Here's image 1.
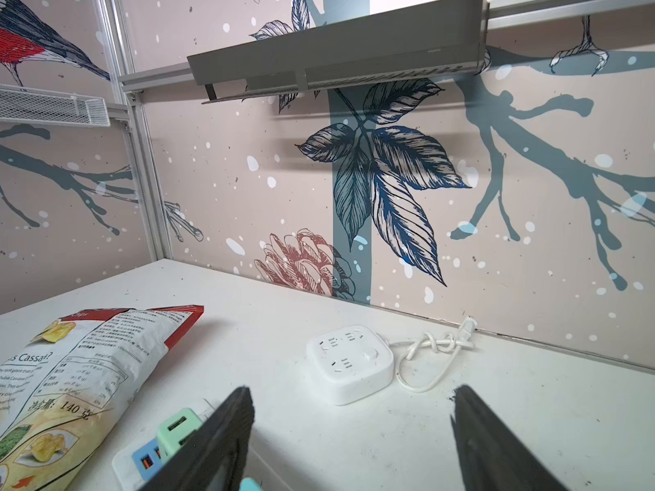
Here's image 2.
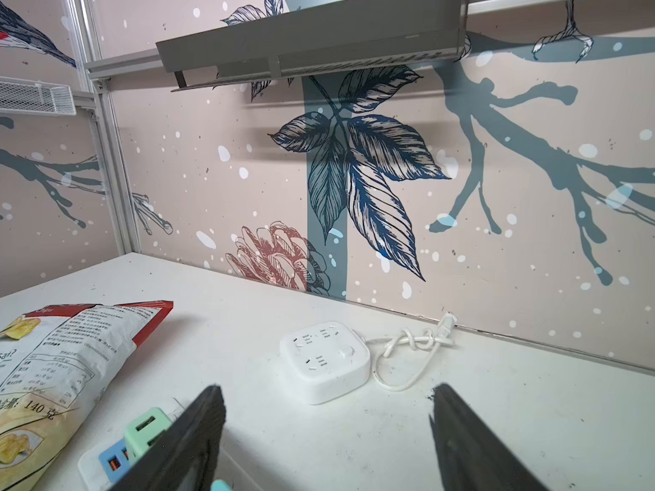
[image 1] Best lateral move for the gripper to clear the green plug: right.
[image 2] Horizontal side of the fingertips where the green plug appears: left
